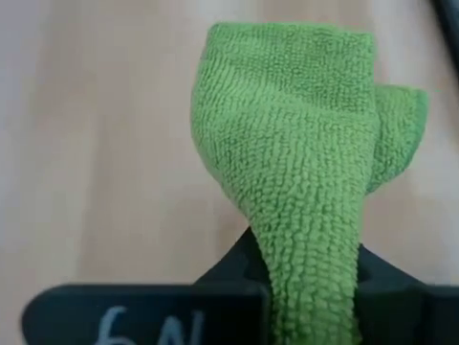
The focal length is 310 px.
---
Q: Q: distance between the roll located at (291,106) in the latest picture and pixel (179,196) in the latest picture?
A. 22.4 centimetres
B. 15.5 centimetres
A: B
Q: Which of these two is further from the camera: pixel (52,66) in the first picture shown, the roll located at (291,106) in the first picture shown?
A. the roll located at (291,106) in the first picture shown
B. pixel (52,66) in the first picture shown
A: B
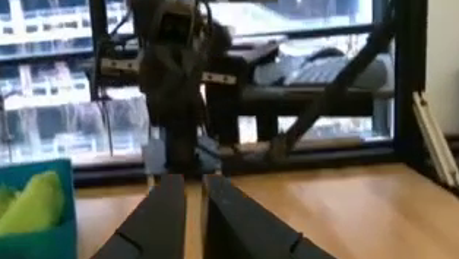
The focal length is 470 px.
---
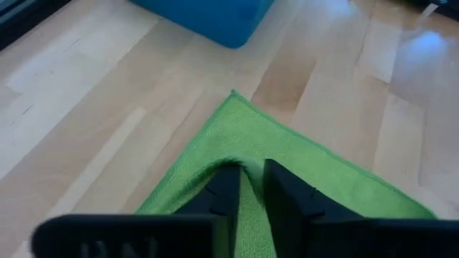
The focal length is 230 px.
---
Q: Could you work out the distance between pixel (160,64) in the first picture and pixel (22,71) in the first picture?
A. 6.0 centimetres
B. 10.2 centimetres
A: B
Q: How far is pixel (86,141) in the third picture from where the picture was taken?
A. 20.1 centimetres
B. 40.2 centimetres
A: A
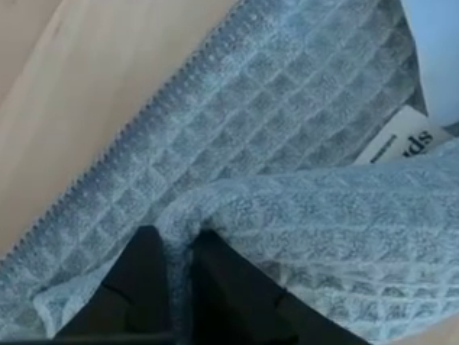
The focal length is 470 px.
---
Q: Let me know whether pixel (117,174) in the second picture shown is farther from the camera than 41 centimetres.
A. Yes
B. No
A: A
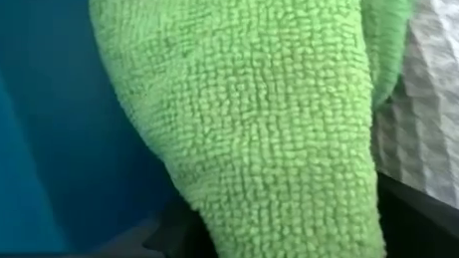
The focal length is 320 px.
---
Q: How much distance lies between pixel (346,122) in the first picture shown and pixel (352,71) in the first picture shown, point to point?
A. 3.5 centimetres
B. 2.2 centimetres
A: B
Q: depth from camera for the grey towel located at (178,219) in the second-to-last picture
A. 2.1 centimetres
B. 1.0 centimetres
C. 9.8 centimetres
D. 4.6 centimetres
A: C
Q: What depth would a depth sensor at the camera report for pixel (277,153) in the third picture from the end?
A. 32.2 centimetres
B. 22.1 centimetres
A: B
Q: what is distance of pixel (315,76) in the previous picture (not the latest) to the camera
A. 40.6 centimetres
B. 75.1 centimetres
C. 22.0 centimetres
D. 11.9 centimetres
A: D
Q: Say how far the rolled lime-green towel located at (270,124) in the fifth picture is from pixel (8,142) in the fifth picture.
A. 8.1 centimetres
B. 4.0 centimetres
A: A
